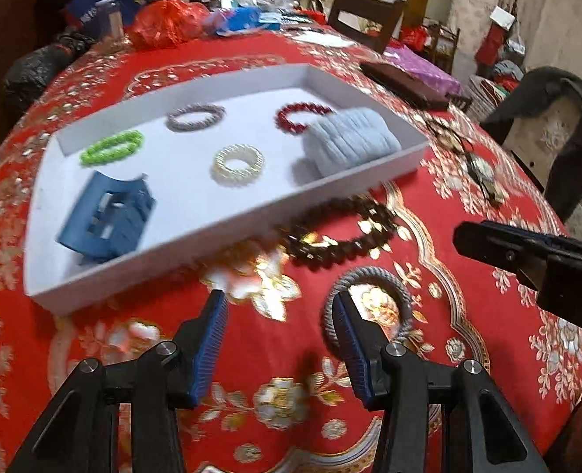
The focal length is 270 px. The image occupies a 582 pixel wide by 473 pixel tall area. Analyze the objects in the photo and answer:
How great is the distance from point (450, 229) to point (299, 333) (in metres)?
0.156

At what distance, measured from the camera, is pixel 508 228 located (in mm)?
107

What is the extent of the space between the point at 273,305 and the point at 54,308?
0.141 metres

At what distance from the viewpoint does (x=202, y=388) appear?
71mm

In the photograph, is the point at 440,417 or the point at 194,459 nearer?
the point at 194,459

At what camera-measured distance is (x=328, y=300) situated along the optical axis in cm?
15.6

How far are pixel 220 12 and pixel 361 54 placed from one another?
0.359 meters

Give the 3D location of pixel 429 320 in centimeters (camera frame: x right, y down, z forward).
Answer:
(9.0, 5.4, 15.3)

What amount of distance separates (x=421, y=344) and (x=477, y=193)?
190 millimetres

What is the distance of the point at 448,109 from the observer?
0.375 m

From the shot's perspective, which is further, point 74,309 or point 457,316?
point 457,316

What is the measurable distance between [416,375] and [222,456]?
0.337 ft

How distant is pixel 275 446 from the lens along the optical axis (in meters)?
0.105

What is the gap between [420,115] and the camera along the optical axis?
0.332m

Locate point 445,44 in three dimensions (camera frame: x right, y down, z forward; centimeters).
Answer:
(187.5, -226.3, 220.8)

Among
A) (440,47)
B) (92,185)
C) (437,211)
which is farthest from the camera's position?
(440,47)

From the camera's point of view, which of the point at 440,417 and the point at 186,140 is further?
the point at 186,140

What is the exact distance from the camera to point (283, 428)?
111mm

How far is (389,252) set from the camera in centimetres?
18.2

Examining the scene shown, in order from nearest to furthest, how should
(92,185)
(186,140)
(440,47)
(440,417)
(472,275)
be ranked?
(440,417) < (92,185) < (472,275) < (186,140) < (440,47)

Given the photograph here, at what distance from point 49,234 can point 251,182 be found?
0.172 metres

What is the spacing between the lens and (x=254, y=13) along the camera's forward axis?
1.747ft

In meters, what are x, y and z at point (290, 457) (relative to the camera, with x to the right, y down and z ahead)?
(0.001, 0.110, 0.102)
